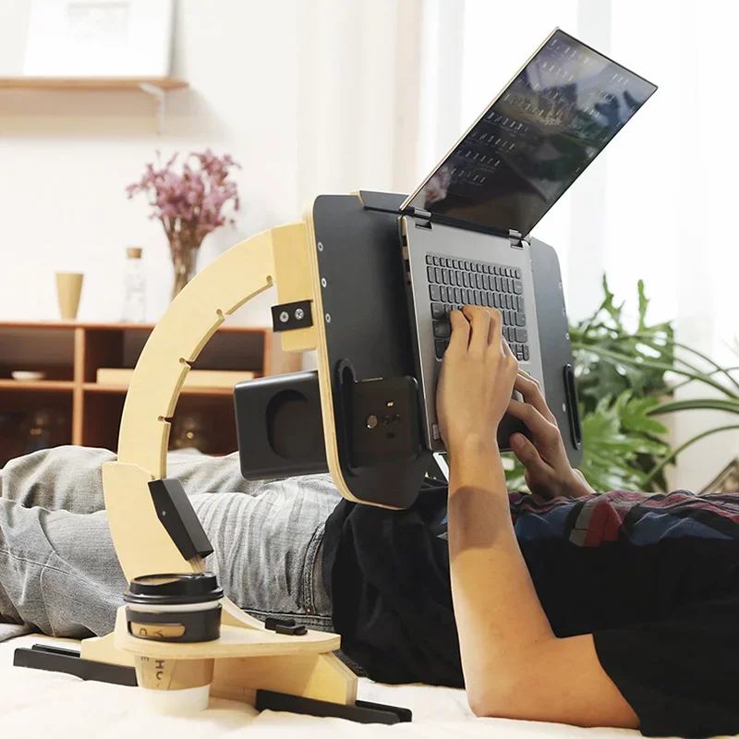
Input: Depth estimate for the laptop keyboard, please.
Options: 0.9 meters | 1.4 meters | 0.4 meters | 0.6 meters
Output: 1.4 meters
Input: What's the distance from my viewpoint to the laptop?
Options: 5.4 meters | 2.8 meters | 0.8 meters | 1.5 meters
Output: 1.5 meters
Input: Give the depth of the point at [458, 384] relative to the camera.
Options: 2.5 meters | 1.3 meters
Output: 1.3 meters
